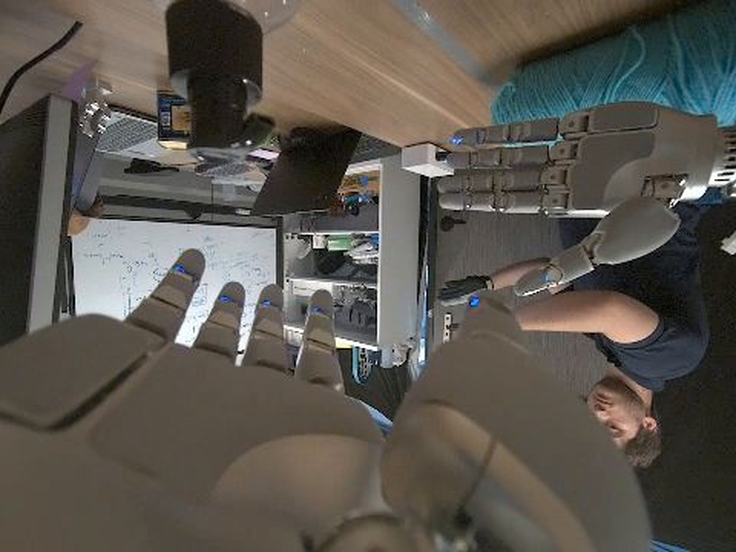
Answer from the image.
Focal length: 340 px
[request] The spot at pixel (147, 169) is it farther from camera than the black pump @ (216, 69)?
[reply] Yes.
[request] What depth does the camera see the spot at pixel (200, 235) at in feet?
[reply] 5.9
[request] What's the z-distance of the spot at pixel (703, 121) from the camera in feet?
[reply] 1.0
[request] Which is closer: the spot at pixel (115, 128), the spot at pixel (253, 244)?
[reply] spot at pixel (115, 128)
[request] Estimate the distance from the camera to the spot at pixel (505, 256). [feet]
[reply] 6.5
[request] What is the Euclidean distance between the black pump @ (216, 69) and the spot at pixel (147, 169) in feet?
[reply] 5.9
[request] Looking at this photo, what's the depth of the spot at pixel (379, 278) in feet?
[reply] 6.1
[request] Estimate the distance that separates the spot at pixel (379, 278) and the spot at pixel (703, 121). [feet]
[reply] 5.2
